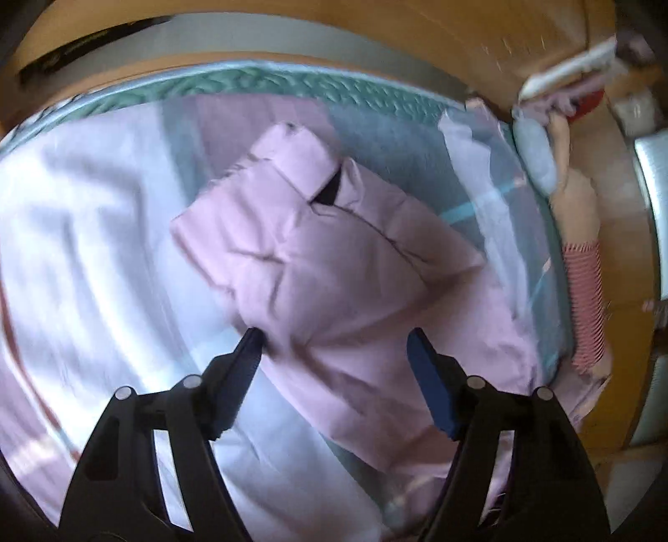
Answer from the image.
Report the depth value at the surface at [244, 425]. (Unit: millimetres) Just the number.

112

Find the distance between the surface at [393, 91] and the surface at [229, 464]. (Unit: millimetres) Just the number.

367

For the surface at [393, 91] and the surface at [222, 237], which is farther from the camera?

surface at [393, 91]

